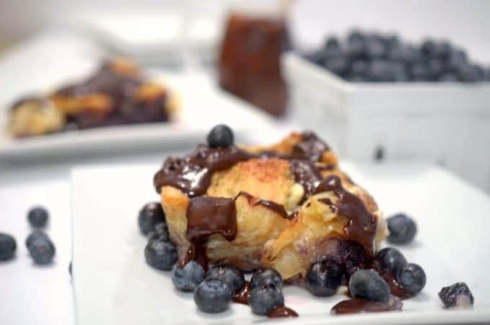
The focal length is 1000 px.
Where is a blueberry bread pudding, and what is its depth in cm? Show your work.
Pixel: (94, 103)
Edges: (10, 119), (167, 90)
Apparent size = √((167 − 10)² + (119 − 90)²) = 160 px
Physical size ≈ 9.6 cm
Depth = focal length × physical size ÷ apparent size = 1000 × 9.6 ÷ 160 = 60.0 cm
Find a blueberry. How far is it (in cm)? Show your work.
Pixel: (369, 286)
Edges: (350, 278), (389, 295)
Apparent size = √((389 − 350)² + (295 − 278)²) = 43 px
Physical size ≈ 1.5 cm
Depth = focal length × physical size ÷ apparent size = 1000 × 1.5 ÷ 43 = 34.9 cm
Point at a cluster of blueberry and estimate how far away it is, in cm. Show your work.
Pixel: (396, 59)
Edges: (307, 55), (488, 69)
Apparent size = √((488 − 307)² + (69 − 55)²) = 182 px
Physical size ≈ 9.3 cm
Depth = focal length × physical size ÷ apparent size = 1000 × 9.3 ÷ 182 = 51.1 cm
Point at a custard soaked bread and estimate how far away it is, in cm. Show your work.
Pixel: (269, 206)
Edges: (156, 189), (383, 221)
Apparent size = √((383 − 156)² + (221 − 189)²) = 229 px
Physical size ≈ 8.6 cm
Depth = focal length × physical size ÷ apparent size = 1000 × 8.6 ÷ 229 = 37.6 cm
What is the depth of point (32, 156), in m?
0.532
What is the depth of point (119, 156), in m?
0.555
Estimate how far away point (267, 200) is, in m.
0.375
